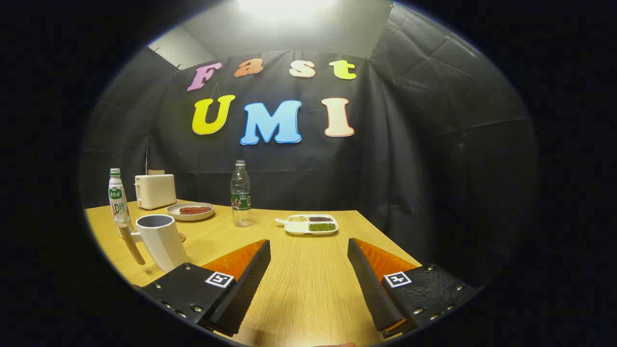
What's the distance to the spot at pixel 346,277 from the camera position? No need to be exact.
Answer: 8 inches
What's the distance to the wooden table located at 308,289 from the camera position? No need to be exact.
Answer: 7 inches
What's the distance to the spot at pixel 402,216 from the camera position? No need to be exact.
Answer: 26 inches
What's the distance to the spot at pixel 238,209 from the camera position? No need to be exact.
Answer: 17 inches
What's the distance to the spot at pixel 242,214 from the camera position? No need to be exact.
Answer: 18 inches
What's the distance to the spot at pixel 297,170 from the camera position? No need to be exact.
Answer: 32 inches
